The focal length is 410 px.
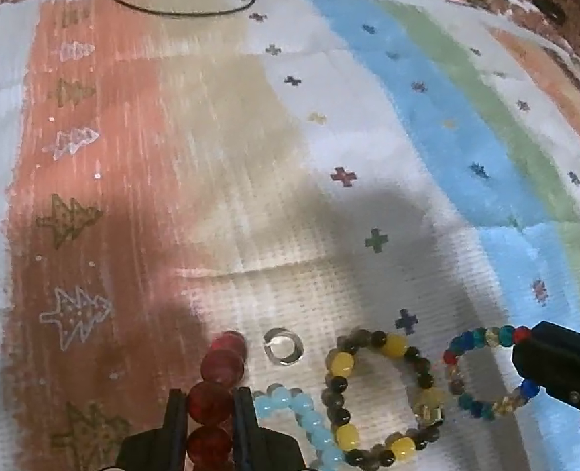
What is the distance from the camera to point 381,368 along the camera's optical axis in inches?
8.91

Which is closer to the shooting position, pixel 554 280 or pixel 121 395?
pixel 121 395

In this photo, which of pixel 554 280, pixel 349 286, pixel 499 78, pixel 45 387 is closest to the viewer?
pixel 45 387

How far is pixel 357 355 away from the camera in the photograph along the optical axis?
0.228 m

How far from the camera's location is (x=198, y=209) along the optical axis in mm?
258

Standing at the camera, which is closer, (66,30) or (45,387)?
(45,387)

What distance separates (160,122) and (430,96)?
0.271 meters

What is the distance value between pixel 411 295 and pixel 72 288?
0.679ft

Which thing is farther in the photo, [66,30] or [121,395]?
[66,30]

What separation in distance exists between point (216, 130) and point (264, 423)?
0.209 meters

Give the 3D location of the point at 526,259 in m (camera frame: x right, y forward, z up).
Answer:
(0.197, 0.301, -0.011)

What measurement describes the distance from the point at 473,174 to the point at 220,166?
219mm

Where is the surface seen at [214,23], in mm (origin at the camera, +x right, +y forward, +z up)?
(-67, 391, 227)

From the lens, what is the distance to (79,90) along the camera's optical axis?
0.299m

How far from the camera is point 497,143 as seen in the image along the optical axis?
384 millimetres

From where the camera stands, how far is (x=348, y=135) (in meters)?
0.327

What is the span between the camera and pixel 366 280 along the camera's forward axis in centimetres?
25.6

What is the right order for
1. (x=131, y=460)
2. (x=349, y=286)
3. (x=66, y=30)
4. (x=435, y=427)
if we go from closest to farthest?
(x=131, y=460)
(x=435, y=427)
(x=349, y=286)
(x=66, y=30)

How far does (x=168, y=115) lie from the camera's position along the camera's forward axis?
30.0 centimetres

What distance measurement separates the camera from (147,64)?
331 millimetres

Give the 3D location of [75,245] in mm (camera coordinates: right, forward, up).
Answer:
(-127, 223, -3)

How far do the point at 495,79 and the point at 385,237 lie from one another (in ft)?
1.218

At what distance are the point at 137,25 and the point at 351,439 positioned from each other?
40.9 centimetres
